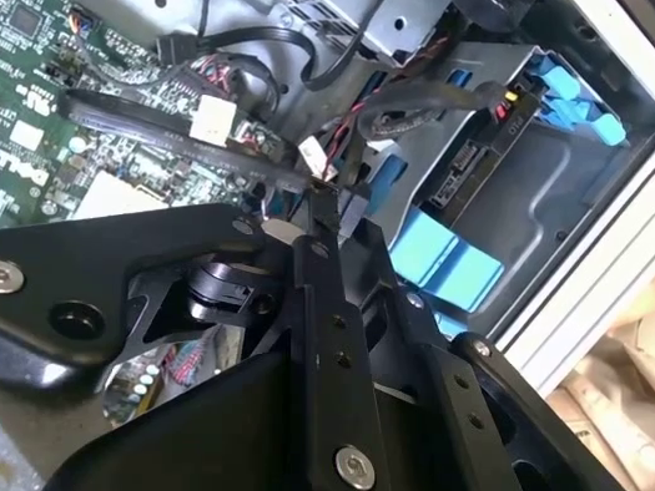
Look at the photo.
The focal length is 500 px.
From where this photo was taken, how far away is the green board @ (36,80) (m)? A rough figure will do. 0.25 meters
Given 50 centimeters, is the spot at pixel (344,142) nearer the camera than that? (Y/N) Y
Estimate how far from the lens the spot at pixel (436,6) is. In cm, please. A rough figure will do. 22 centimeters
